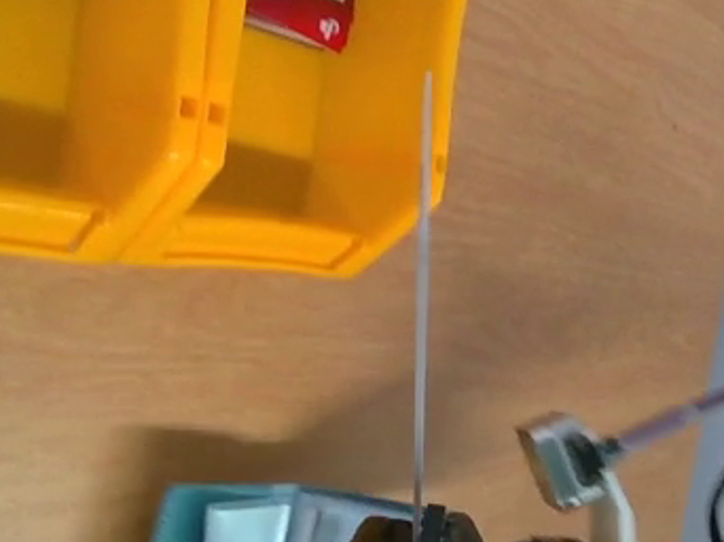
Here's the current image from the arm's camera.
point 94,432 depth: 35 cm.
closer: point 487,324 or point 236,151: Point 236,151.
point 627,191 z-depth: 61 cm.
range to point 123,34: 29 cm.
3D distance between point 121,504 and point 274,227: 14 cm.
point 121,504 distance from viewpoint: 36 cm.
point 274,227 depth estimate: 34 cm.
